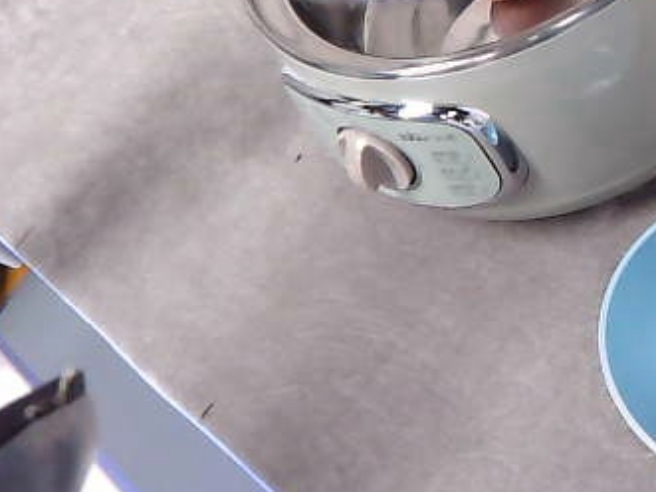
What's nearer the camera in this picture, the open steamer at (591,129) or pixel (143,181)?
the open steamer at (591,129)
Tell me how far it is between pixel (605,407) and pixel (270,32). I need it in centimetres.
around 21.9 cm
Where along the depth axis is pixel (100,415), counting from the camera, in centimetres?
around 12.7 cm
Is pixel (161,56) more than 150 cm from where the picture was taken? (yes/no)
no
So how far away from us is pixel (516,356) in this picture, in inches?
around 16.2 in
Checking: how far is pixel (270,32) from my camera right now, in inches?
around 15.5 in
